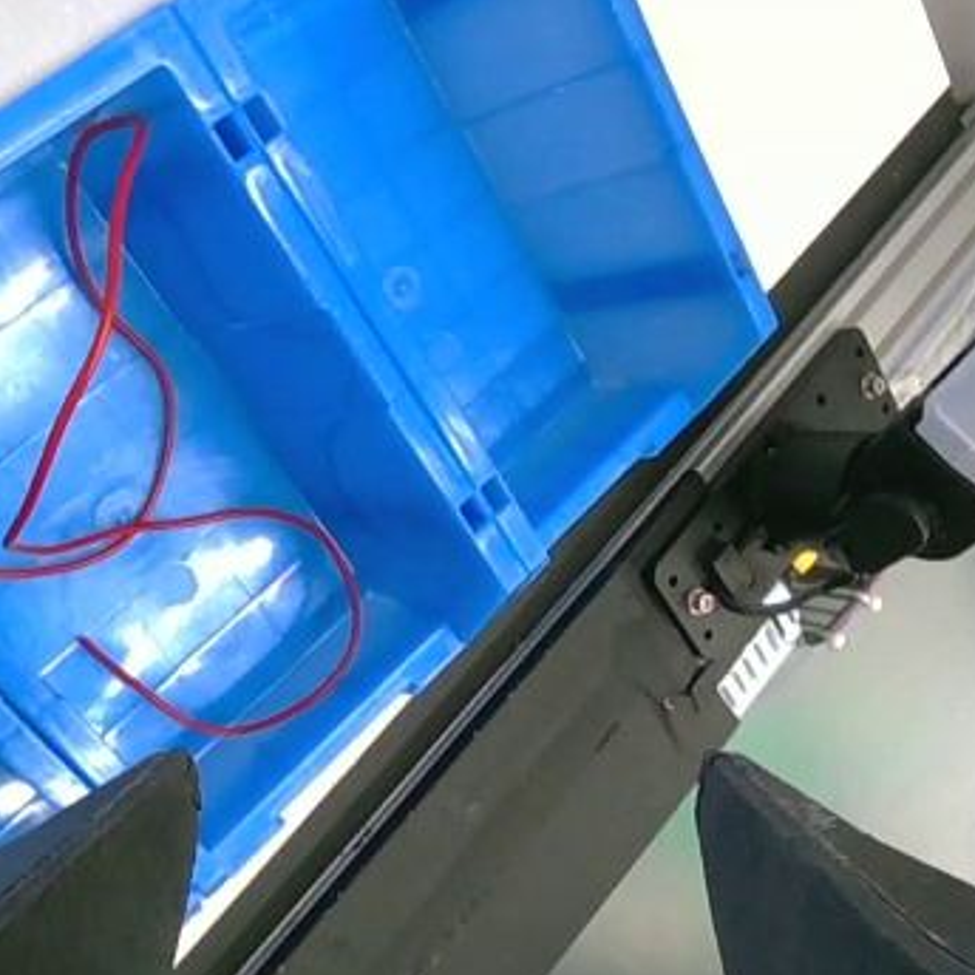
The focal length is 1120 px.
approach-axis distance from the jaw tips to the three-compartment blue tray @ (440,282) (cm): 34
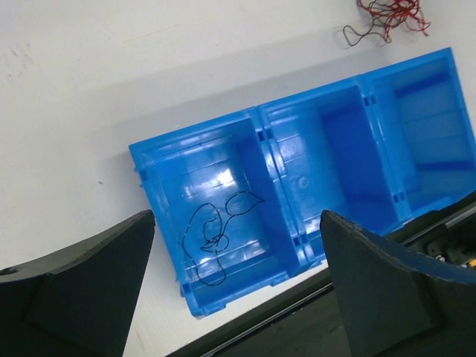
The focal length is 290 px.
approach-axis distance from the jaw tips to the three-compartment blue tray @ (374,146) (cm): 20
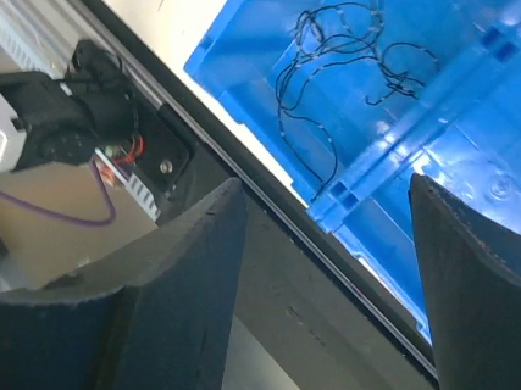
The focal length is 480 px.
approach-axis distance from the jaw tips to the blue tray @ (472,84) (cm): 11
